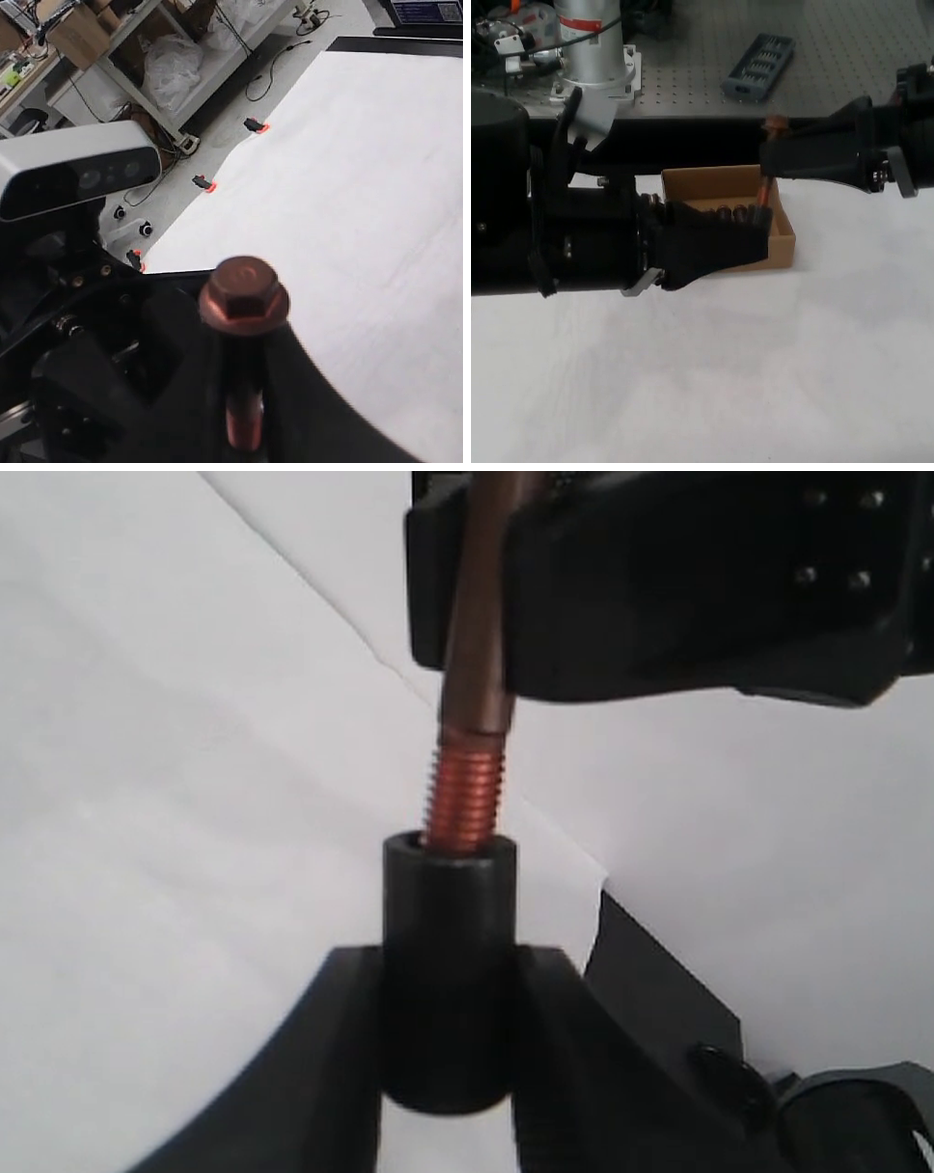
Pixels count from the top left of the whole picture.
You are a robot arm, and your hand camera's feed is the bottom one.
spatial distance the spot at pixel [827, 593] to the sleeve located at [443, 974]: 0.072m.
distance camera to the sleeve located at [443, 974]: 0.108m.
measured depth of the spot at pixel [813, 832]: 0.661m.
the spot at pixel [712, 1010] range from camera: 0.739m.
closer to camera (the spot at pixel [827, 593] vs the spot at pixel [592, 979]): The spot at pixel [827, 593].
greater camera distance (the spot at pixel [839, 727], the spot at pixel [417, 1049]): The spot at pixel [839, 727].
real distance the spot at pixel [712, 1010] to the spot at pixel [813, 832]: 0.170m.
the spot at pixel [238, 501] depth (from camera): 0.706m.
